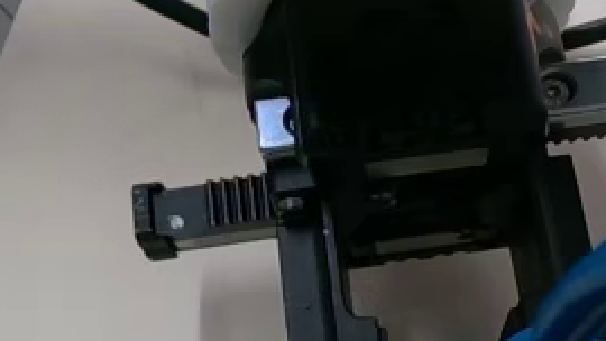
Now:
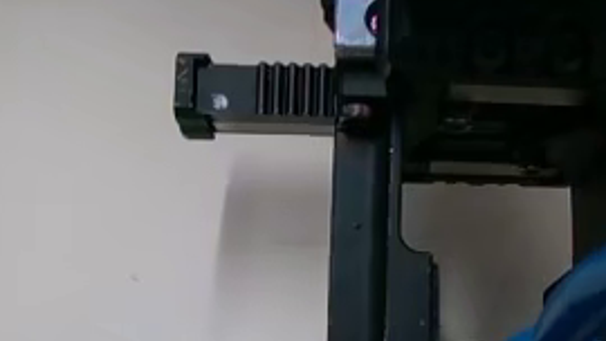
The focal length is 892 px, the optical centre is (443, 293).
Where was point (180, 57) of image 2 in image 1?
[135, 188]
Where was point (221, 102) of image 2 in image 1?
[177, 222]
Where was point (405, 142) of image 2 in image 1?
[339, 224]
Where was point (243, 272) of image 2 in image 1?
out of view
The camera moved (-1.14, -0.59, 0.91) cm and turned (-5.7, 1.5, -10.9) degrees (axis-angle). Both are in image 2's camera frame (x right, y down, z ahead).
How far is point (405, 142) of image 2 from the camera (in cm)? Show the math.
In image 1: (339, 224)
Lens distortion: small
Corrected for the turn = (339, 224) rotated by (5.7, -1.5, 10.9) degrees = (337, 113)
Disparity in x = 337 - 405 = -68 px
Pixels from centre = 337 - 443 = -106 px
Depth = (focal length * move right - pixels from centre * move ahead) / disparity = (892 * (-1.14) - (-106) * 0.91) / (-68) = (-1016.88 - (-96.46)) / (-68) = -920.42 / (-68) = 13.5 cm
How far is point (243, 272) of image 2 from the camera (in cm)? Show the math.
In image 1: out of view, so can't triangulate
Estimated depth: about 16.4 cm
